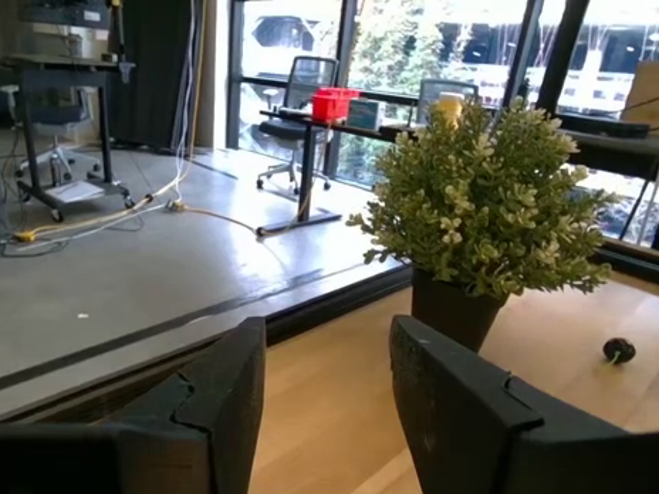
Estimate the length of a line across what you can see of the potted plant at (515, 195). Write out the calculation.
Real size ~ 15.8 cm
Endpoints: (413, 287), (574, 143)
Apparent size = sqrt((574 - 413)**2 + (287 - 143)**2) = 216 px
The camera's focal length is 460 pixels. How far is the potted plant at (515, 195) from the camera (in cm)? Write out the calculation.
Depth = focal length * real size / apparent size = 460 * 15.8 / 216 = 33.6 cm
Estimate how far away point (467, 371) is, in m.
0.08
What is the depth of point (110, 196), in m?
2.91
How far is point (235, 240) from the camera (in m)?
2.49
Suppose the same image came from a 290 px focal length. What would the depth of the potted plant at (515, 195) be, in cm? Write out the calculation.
Depth = focal length * real size / apparent size = 290 * 15.8 / 216 = 21.2 cm
